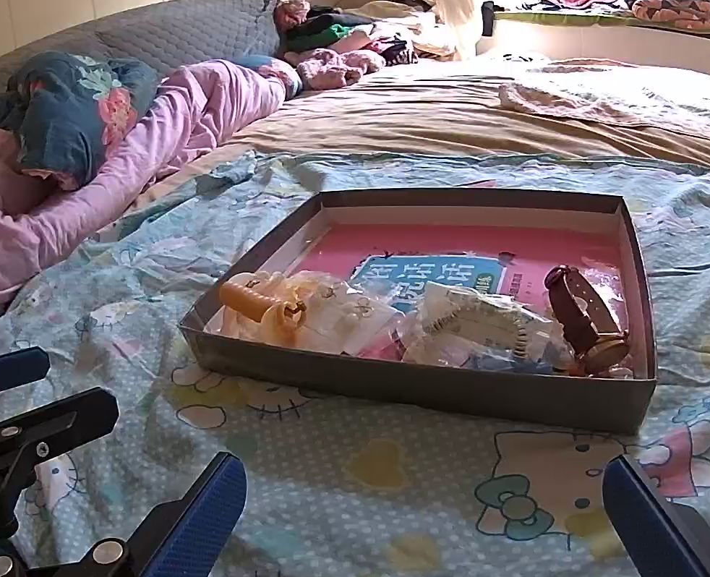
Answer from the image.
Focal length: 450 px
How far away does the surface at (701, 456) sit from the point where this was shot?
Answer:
about 15.7 cm
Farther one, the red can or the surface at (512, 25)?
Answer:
I can't see the red can here.
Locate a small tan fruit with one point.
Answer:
I don't see any small tan fruit in this image.
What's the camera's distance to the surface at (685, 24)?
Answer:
about 172.2 cm
